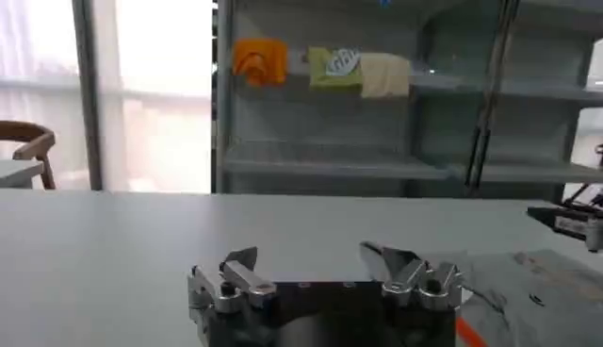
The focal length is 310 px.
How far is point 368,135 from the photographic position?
5.187 ft

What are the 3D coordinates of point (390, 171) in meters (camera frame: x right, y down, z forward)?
(0.348, -0.026, 1.230)

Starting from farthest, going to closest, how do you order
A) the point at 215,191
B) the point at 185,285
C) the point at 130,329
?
the point at 215,191, the point at 185,285, the point at 130,329

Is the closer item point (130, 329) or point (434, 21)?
point (130, 329)

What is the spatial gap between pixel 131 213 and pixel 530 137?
2012mm

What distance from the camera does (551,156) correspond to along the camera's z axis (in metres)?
1.78

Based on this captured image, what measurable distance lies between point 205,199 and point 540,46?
6.342ft

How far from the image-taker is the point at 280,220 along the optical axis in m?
0.51

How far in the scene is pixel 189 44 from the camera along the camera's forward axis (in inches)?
61.34

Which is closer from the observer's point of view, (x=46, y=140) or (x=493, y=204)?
(x=493, y=204)

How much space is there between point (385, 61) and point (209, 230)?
949 mm

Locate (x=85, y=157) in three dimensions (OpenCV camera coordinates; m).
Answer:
(-1.168, -0.106, 1.658)

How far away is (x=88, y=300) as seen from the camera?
0.29 metres

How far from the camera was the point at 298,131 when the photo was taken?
1.52 meters

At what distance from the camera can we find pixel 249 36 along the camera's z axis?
4.608ft

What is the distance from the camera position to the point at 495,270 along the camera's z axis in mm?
398

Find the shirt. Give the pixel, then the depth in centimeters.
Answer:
(537, 292), 35.5 centimeters

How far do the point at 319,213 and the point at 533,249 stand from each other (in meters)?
0.34
